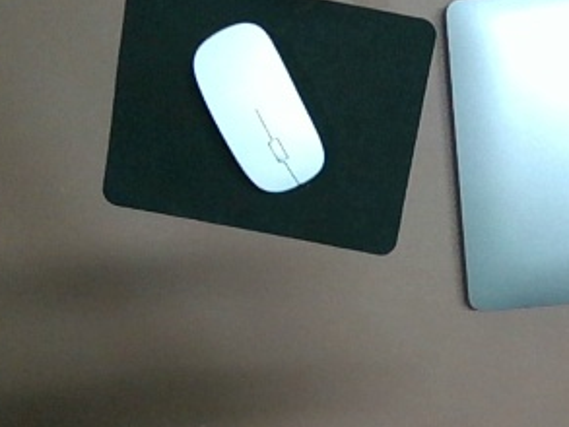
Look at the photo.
Q1. Is the point at (x=564, y=4) in excess of 100 cm from the lens? Reply YES or NO.
A1. NO

Q2. Is the point at (x=509, y=350) in excess of 30 cm from the lens? Reply YES or NO.
A2. YES

Q3. Is the point at (x=562, y=307) in excess of 30 cm from the lens? Reply YES or NO.
A3. YES

Q4. Is the point at (x=336, y=140) in excess of 78 cm from the lens? Reply YES or NO.
A4. NO

Q5. Is the point at (x=49, y=142) in excess of 100 cm from the lens? Reply YES or NO.
A5. NO

